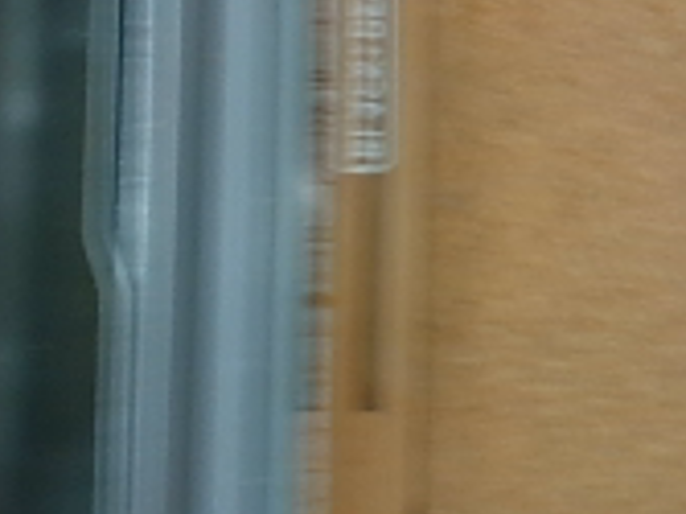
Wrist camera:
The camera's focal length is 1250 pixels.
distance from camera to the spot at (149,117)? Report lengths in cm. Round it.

Looks like 29 centimeters.

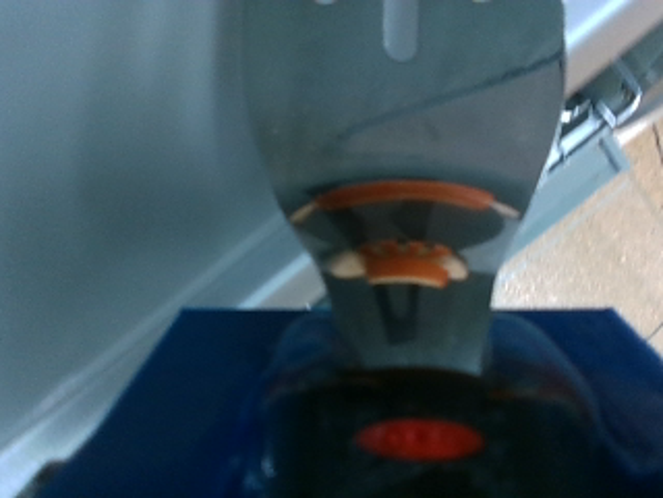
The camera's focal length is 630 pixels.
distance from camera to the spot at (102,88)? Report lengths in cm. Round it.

Looks like 12 centimeters.

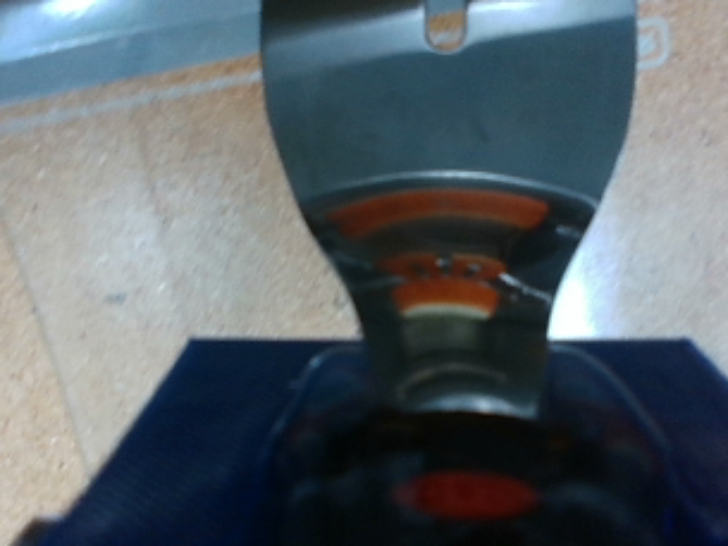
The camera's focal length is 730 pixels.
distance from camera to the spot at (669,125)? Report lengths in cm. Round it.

Looks like 24 centimeters.

